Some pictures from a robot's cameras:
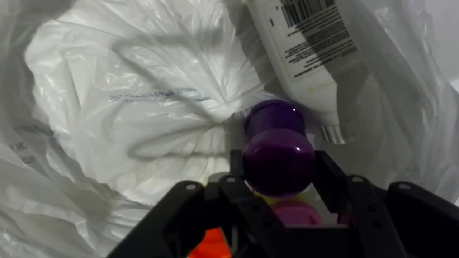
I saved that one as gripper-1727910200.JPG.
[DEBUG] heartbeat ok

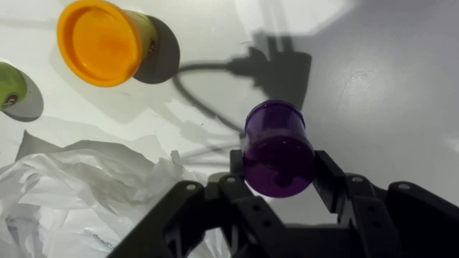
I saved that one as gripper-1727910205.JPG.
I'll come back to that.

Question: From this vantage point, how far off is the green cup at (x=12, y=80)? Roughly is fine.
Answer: 22 cm

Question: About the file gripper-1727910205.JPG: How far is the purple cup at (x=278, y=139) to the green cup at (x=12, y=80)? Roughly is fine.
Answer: 23 cm

